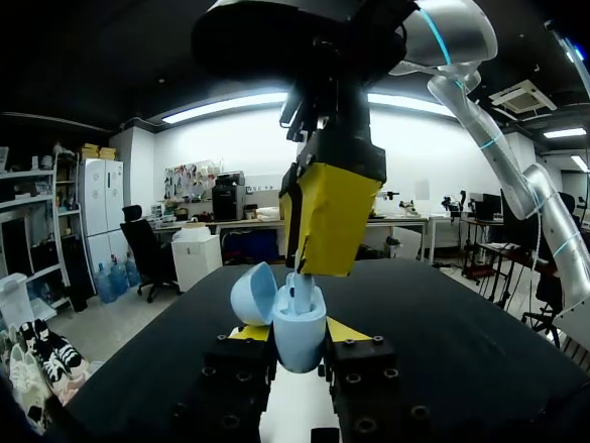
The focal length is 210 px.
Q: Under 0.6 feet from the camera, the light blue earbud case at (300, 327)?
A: yes
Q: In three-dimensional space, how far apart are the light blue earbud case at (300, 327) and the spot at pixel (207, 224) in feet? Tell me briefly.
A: Estimated: 9.0 feet.
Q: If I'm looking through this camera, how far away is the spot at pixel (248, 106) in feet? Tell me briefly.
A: Roughly 10.1 feet.
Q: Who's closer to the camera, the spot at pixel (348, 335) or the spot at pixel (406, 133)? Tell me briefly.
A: The spot at pixel (348, 335), it seems.
